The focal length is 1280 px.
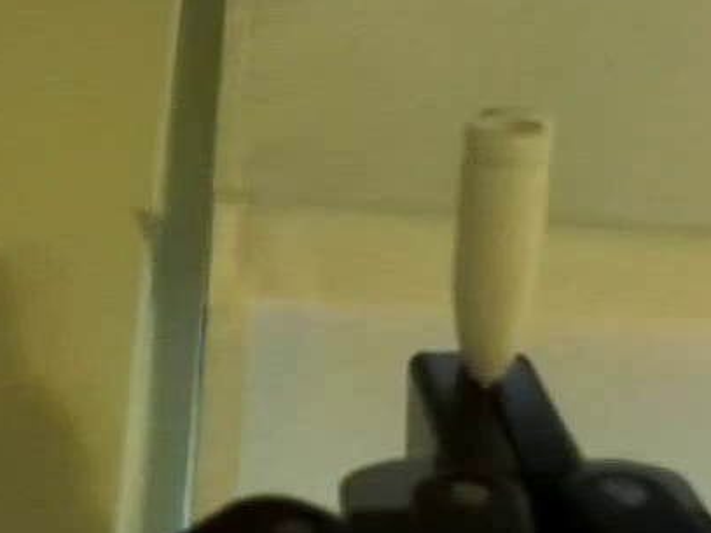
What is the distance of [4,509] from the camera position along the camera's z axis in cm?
26.8

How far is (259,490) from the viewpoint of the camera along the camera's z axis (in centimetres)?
28.2

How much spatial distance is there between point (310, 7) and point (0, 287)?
0.437 feet

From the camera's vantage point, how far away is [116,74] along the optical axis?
357mm

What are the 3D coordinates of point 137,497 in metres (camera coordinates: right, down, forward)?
(-0.048, 0.051, 0.278)

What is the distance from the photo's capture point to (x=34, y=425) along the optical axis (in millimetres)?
282

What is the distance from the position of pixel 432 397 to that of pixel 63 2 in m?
0.255

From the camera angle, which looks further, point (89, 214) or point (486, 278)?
point (89, 214)

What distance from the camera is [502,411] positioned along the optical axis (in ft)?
0.490

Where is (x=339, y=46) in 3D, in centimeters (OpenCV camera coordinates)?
(-0.5, -6.4, 37.3)

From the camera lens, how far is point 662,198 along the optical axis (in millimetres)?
344

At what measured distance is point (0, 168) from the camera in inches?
13.01

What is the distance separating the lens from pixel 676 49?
0.380 m

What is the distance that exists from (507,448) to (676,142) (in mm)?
233

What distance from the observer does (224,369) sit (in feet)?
0.978

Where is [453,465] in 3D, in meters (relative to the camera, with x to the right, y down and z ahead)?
(0.010, 0.021, 0.138)

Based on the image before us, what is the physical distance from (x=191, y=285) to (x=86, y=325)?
0.029 m

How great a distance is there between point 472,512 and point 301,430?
0.169m

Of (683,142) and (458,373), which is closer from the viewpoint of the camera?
(458,373)

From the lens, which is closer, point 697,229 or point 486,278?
point 486,278

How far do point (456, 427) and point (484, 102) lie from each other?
226 millimetres
